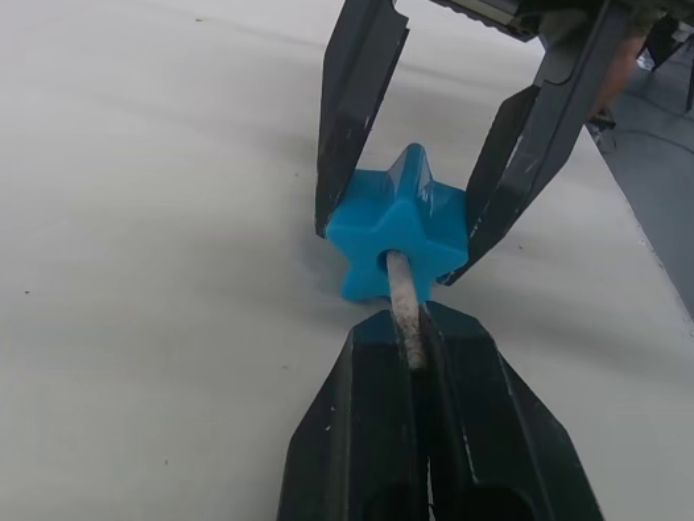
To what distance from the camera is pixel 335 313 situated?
0.12 meters

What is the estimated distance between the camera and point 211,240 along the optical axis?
132 millimetres

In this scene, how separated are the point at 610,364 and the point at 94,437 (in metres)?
0.11

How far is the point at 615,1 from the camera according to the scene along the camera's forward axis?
0.11 m

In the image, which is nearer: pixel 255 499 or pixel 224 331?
pixel 255 499

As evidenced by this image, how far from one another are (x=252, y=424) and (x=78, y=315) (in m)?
0.04

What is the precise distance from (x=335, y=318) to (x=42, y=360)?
0.190 ft

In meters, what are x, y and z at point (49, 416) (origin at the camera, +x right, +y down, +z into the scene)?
(-0.052, 0.027, 0.091)

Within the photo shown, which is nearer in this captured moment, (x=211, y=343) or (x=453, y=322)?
(x=453, y=322)

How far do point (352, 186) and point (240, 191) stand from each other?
0.04 metres

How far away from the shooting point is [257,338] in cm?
11.0

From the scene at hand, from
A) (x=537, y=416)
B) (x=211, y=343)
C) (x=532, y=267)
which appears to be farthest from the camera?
(x=532, y=267)

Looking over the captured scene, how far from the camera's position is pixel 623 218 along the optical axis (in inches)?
7.21

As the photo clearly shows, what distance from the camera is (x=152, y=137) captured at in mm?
164

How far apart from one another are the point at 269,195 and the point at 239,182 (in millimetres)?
11

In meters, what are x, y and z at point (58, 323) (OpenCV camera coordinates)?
(-0.058, 0.013, 0.105)

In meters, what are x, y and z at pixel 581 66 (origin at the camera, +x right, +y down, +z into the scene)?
(0.049, -0.040, 0.107)

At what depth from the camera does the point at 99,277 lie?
11.6 centimetres

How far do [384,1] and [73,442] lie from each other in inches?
4.09

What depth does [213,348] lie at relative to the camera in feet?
0.35

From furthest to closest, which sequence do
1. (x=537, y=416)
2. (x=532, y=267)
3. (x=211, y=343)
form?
(x=532, y=267)
(x=211, y=343)
(x=537, y=416)

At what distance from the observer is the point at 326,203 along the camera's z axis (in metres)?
0.12
